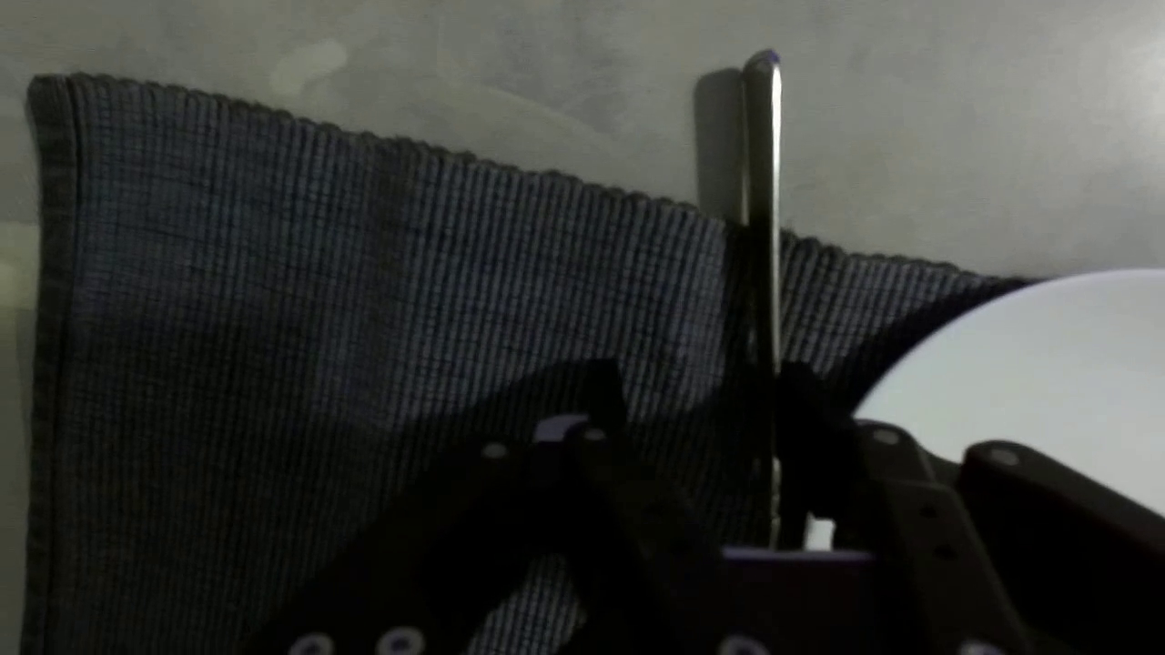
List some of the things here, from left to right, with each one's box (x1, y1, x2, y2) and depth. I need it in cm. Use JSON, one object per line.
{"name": "dark blue placemat", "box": [24, 76, 1019, 654], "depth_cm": 18.0}
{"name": "silver metal knife", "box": [741, 50, 782, 545], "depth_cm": 16.2}
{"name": "white plate", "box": [856, 270, 1165, 513], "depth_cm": 15.7}

